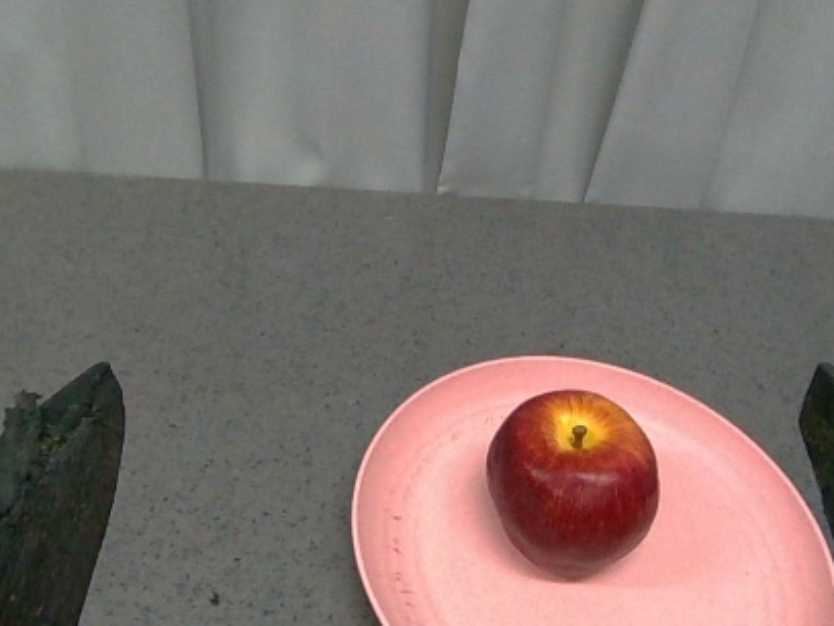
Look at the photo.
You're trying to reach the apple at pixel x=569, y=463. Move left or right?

right

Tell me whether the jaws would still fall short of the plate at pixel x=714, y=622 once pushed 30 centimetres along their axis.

No.

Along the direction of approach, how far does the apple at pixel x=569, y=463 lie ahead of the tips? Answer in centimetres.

18.2

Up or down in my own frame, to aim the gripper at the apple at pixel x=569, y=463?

down

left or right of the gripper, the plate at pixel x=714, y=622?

right

